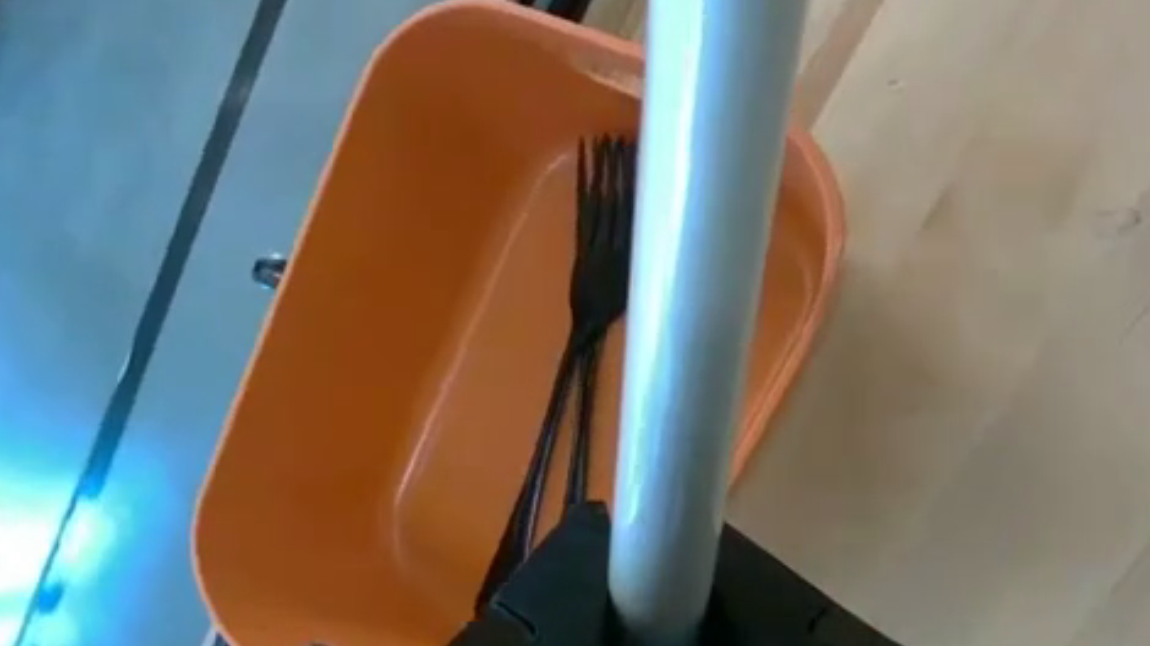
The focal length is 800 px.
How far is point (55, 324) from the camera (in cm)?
192.8
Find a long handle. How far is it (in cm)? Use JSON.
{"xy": [727, 1], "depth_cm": 5.4}
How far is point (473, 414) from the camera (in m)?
0.292
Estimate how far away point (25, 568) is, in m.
1.976
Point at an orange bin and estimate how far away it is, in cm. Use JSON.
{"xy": [390, 404], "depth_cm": 28.8}
